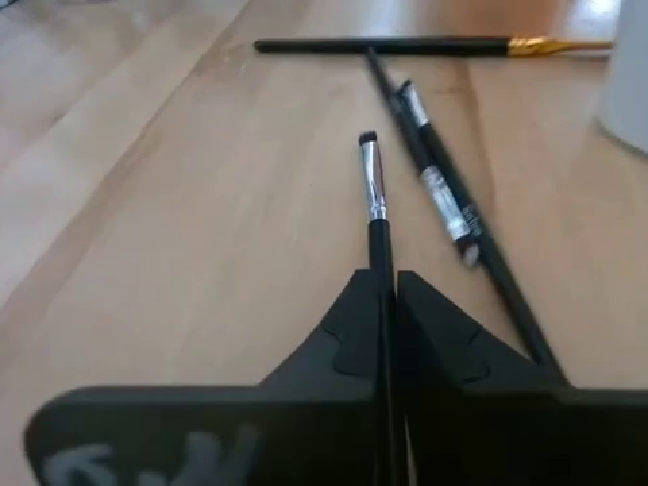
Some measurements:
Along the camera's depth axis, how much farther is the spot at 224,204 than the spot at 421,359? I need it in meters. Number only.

0.068

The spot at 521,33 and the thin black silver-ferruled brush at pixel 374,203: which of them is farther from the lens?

spot at 521,33

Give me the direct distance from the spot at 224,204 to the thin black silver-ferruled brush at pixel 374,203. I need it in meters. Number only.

0.049

